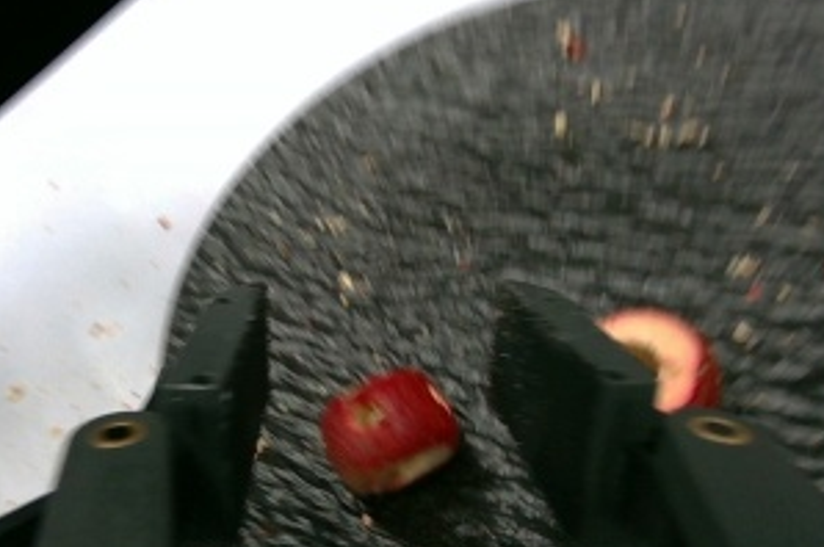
Check whether the fruit near column 388, row 424 measures more than 10 mm from side to side.
[A] No
[B] Yes
Answer: [B] Yes
For this image, determine the depth of the fruit near column 388, row 424.
[A] 388 mm
[B] 225 mm
[C] 131 mm
Answer: [C] 131 mm
